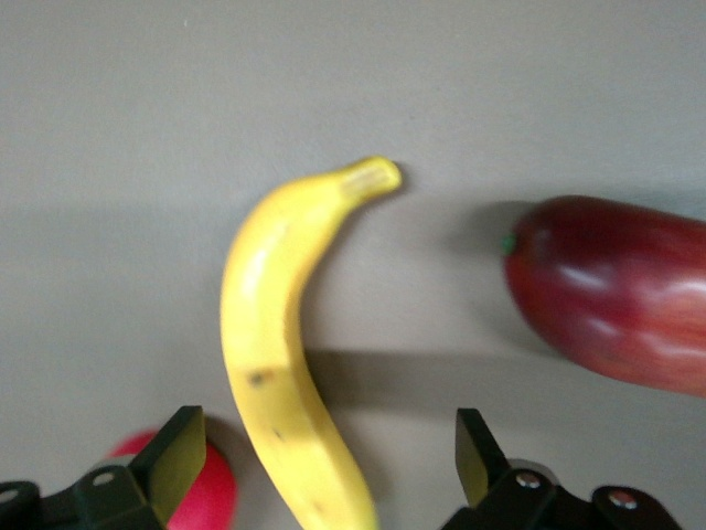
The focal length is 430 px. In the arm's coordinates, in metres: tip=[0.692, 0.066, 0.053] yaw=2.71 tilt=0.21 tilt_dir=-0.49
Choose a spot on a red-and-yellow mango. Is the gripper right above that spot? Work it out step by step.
Red-and-yellow mango: at (618, 293)
Going straight down, the gripper lands at: (359, 381)
Offset right in the picture: about 0.099 m
Offset up in the picture: about 0.055 m
Picture right, in the arm's axes = (cos(yaw), sin(yaw)) = (cos(2.71), sin(2.71)) = (-0.908, 0.418)
Picture up, in the arm's axes = (-sin(yaw), cos(yaw)) = (-0.418, -0.908)
Move = offset right * picture right + offset up * picture up = 0.099 * (-0.908, 0.418) + 0.055 * (-0.418, -0.908) = (-0.113, -0.009) m
Target = tip + move = (0.692, 0.066) + (-0.113, -0.009) = (0.579, 0.057) m
Length of the move = sqrt((-0.113)^2 + (-0.009)^2) = 0.113 m
Lined up (within 0.02 m)? 0.113 >= 0.02, so no
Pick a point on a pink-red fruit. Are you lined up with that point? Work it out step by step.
Pink-red fruit: at (204, 491)
Going straight down, the gripper lands at: (359, 381)
Offset right in the picture: about -0.068 m
Offset up in the picture: about -0.043 m
Picture right, in the arm's axes = (cos(yaw), sin(yaw)) = (cos(2.71), sin(2.71)) = (-0.908, 0.418)
Picture up, in the arm's axes = (-sin(yaw), cos(yaw)) = (-0.418, -0.908)
Move = offset right * picture right + offset up * picture up = -0.068 * (-0.908, 0.418) + (-0.043) * (-0.418, -0.908) = (0.080, 0.011) m
Target = tip + move = (0.692, 0.066) + (0.080, 0.011) = (0.772, 0.077) m
Length of the move = sqrt(0.080^2 + 0.011^2) = 0.081 m
Lined up (within 0.02 m)? 0.081 >= 0.02, so no
